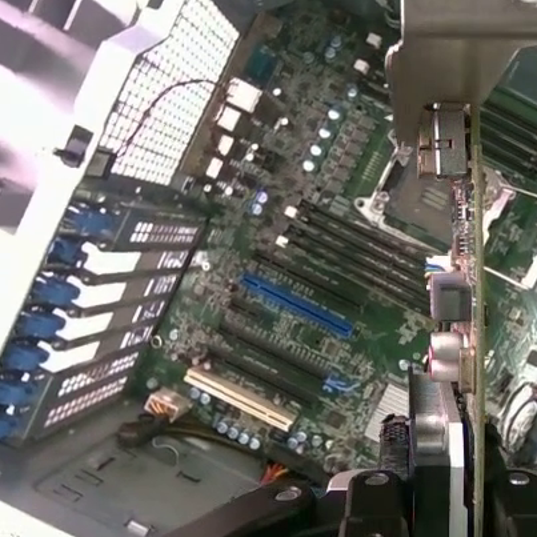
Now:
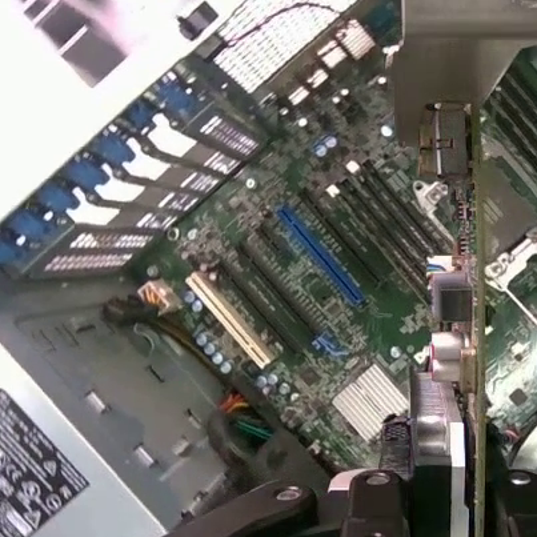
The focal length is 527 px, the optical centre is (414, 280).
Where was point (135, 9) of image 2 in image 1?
[37, 152]
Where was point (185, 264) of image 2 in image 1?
[179, 364]
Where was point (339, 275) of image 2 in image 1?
[321, 315]
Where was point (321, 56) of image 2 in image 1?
[218, 123]
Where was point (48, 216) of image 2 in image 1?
[25, 377]
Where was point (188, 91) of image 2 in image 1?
[102, 211]
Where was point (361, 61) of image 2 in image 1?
[257, 113]
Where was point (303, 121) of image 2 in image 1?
[229, 190]
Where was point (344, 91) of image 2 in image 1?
[254, 146]
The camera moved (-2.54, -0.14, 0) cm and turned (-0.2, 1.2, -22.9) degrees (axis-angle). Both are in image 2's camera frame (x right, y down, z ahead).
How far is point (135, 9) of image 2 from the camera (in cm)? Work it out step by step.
In image 1: (37, 152)
Lens distortion: too large to triangulate
Estimated depth ≈ 39.4 cm
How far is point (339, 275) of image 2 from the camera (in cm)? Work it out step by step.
In image 1: (321, 315)
Lens distortion: small
With the camera's turn undone = (321, 315) rotated by (0.2, -1.2, 22.9) degrees = (304, 272)
Parallax in x = 304 - 339 = -35 px
Pixels from centre = 304 - 414 = -110 px
Depth = (focal length × move right - pixels from centre × move ahead) / parallax = (527 × (-2.54) - (-110) × 0) / (-35) = (-1338.58 - 0) / (-35) = -1338.58 / (-35) = 38.2 cm
